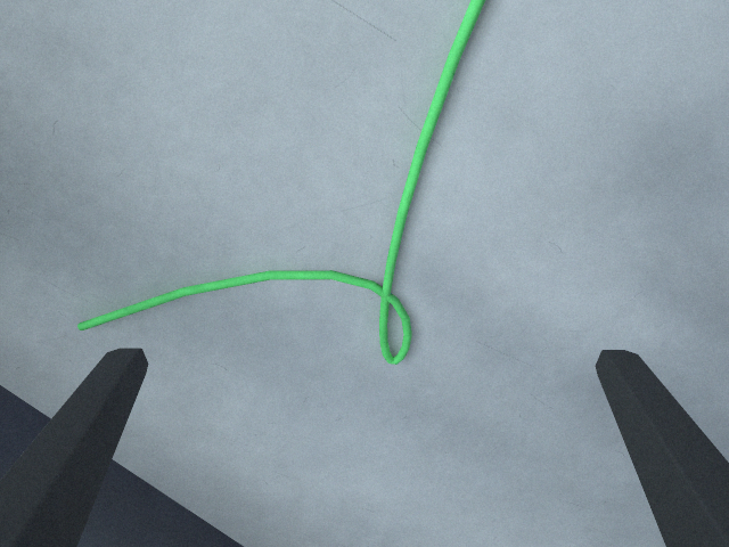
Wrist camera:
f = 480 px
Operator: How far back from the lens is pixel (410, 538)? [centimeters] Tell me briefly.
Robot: Along the camera's viewing axis, pixel (410, 538) is 37.8 cm out.
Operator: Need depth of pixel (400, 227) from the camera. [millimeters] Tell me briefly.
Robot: The depth of pixel (400, 227) is 192 mm.
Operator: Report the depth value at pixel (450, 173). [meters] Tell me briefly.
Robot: The depth of pixel (450, 173) is 0.182 m.
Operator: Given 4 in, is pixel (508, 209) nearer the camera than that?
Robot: nope
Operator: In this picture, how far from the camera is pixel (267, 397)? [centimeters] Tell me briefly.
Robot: Along the camera's viewing axis, pixel (267, 397) is 26.8 cm out.
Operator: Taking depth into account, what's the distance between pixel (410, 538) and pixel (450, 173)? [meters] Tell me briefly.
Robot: The estimated distance from pixel (450, 173) to pixel (410, 538) is 0.314 m.
